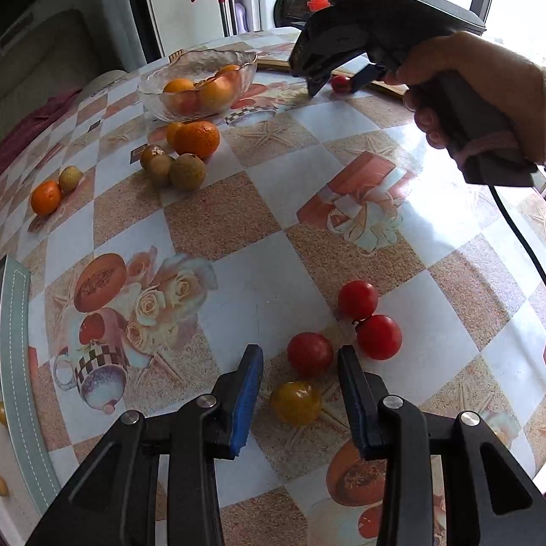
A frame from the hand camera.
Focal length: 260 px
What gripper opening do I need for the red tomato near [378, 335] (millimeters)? approx. 21 mm
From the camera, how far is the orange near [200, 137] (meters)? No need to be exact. approx. 0.16 m
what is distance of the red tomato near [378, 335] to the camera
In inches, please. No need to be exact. approx. 4 in
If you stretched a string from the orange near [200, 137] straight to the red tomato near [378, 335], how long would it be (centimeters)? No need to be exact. approx. 17 cm
